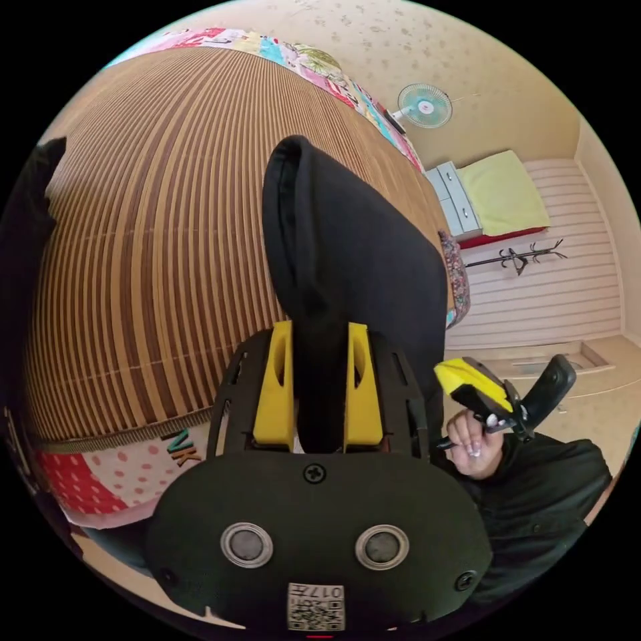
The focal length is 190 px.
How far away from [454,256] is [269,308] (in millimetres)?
1128

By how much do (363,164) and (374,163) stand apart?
0.105 meters

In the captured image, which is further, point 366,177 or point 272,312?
point 366,177

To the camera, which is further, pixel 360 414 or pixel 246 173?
pixel 246 173

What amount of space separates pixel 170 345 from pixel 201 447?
0.341 feet

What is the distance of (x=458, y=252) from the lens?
2.984 ft

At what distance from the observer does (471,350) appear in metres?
2.288

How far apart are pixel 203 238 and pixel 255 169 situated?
0.438 feet

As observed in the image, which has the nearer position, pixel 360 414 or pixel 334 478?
pixel 334 478

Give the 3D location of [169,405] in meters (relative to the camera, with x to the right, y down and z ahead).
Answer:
(-0.132, 0.067, 0.122)

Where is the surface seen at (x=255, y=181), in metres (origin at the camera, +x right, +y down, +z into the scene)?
(-0.088, -0.189, 0.191)

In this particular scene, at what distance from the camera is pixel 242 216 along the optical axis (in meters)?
0.181

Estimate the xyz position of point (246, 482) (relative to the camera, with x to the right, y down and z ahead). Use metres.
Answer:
(-0.023, 0.046, 0.042)

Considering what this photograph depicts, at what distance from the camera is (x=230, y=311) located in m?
0.169

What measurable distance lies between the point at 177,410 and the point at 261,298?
0.138m

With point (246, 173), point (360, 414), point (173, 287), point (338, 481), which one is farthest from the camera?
point (246, 173)

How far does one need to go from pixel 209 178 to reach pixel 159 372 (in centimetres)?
21.4

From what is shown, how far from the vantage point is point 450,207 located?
1669 millimetres

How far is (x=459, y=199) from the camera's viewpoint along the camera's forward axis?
61.13 inches

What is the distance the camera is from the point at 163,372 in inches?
4.83

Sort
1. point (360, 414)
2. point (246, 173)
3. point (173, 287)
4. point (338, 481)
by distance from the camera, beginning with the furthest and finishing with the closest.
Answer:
point (246, 173) → point (173, 287) → point (360, 414) → point (338, 481)

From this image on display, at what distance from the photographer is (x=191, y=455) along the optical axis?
0.133 m

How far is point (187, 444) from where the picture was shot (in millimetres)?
129
